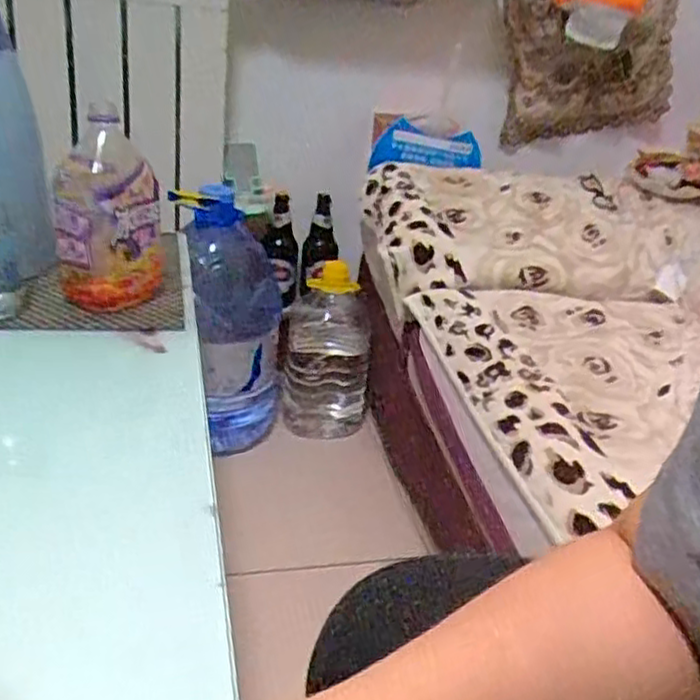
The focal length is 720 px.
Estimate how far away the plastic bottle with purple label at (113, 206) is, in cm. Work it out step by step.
Edges: (99, 103), (112, 311)
Actual size ≈ 21.1 cm
Apparent size = √((112 - 99)² + (311 - 103)²) = 208 px
Distance from the camera = focal length · actual size / apparent size = 720 · 21.1 / 208 = 73.0 cm
